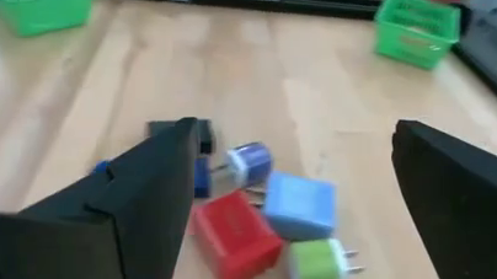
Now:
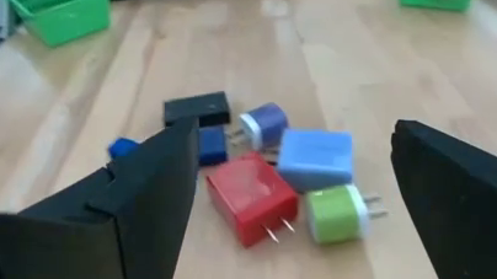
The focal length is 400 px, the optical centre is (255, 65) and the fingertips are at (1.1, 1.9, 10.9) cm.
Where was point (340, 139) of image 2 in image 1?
[323, 190]
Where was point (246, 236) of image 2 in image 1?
[229, 277]
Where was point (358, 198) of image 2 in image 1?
[339, 252]
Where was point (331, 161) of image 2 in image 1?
[314, 212]
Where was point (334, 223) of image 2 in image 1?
[315, 277]
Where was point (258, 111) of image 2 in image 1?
[245, 148]
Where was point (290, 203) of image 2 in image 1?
[275, 251]
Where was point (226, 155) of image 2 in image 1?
[209, 191]
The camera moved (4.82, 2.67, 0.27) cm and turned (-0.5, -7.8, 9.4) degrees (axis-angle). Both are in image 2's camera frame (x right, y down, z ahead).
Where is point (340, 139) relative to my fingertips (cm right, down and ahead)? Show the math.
In image 1: (323, 190)
Lens distortion: small
With the camera's turn undone = (323, 190) rotated by (0.5, 7.8, -9.4) degrees = (400, 173)
Parallax in x = 400 − 340 = 60 px
Pixels from centre = 400 − 255 = 145 px
Depth = (focal length × move right − pixels from centre × move ahead) ÷ parallax = (400 × 4.82 − 145 × 0.27) ÷ 60 = (1928 − 39.15) ÷ 60 = 1888.85 ÷ 60 = 31.5 cm
Right of the camera = (x − centre x) × depth ÷ focal length = (340 − 255) × 31.5 ÷ 400 = 6.7 cm
Down from the camera = (y − centre y) × depth ÷ focal length = (139 − 65) × 31.5 ÷ 400 = 5.8 cm
Offset = (right, down, depth) − fingertips = (6.7, 5.8, 31.5) − (1.1, 1.9, 10.9) = (5.6, 3.9, 20.6) cm
Between the fingers? no
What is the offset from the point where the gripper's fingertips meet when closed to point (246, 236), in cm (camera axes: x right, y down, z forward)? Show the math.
In image 1: (229, 277)
Lens distortion: small
With the camera's turn undone = (229, 277) rotated by (0.5, 7.8, -9.4) degrees = (318, 271)
Parallax in x = 318 − 246 = 72 px
Pixels from centre = 318 − 255 = 63 px
Depth = (focal length × move right − pixels from centre × move ahead) ÷ parallax = (400 × 4.82 − 63 × 0.27) ÷ 72 = (1928 − 17.01) ÷ 72 = 1910.99 ÷ 72 = 26.5 cm
Right of the camera = (x − centre x) × depth ÷ focal length = (246 − 255) × 26.5 ÷ 400 = -0.6 cm
Down from the camera = (y − centre y) × depth ÷ focal length = (236 − 65) × 26.5 ÷ 400 = 11.3 cm
Offset = (right, down, depth) − fingertips = (-0.6, 11.3, 26.5) − (1.1, 1.9, 10.9) = (-1.7, 9.4, 15.6) cm
Between the fingers? no
